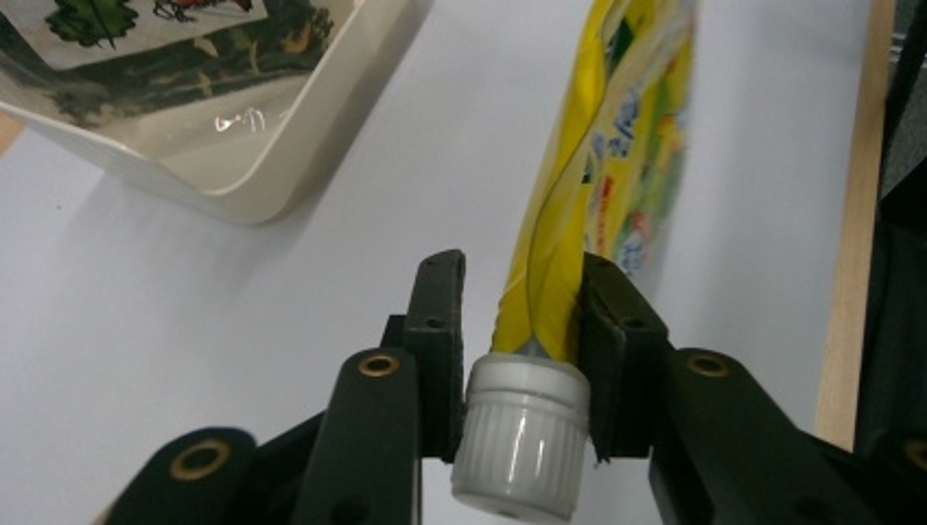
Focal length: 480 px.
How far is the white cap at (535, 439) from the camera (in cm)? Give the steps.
Real size ≈ 1.9 cm
Edges: (465, 426), (581, 448)
Size in the image = √((581 − 465)² + (448 − 426)²) = 118 px
Depth = focal length × real size ÷ size in the image = 480 × 1.9 ÷ 118 = 7.7 cm
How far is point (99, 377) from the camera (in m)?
0.252
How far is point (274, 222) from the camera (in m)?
0.276
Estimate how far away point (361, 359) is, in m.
0.074
